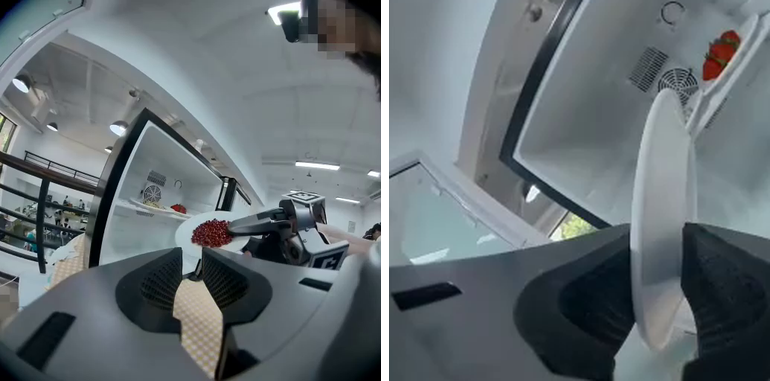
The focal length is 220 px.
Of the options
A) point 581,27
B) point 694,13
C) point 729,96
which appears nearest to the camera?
point 581,27

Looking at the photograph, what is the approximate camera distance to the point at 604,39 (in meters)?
0.293

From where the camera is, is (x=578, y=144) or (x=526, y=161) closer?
(x=526, y=161)

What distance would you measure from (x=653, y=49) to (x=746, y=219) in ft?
1.286

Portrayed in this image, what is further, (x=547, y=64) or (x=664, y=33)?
(x=664, y=33)

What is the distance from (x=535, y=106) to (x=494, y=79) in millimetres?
1523

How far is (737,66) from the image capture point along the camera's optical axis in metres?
0.194

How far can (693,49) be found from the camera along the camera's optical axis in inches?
12.87

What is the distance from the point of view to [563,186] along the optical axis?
1.149 feet

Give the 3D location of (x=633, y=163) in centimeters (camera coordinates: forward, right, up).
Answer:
(46.8, 11.1, 5.5)

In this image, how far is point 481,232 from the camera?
161.8 centimetres

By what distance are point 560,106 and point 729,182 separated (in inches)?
15.10

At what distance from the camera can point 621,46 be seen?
1.239ft

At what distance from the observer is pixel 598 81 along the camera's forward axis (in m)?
0.411

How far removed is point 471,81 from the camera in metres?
1.420

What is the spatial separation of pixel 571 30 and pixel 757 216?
1.430 ft

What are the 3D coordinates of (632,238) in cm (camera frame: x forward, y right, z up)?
(9.9, 2.2, -2.1)

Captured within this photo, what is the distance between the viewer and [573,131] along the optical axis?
0.437 m

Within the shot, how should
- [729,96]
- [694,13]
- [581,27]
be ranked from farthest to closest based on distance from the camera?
[729,96], [694,13], [581,27]

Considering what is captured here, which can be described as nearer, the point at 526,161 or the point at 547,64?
the point at 547,64

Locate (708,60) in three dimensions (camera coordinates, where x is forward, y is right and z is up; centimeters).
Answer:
(25.3, 18.1, 18.8)

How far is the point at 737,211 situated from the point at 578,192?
329mm
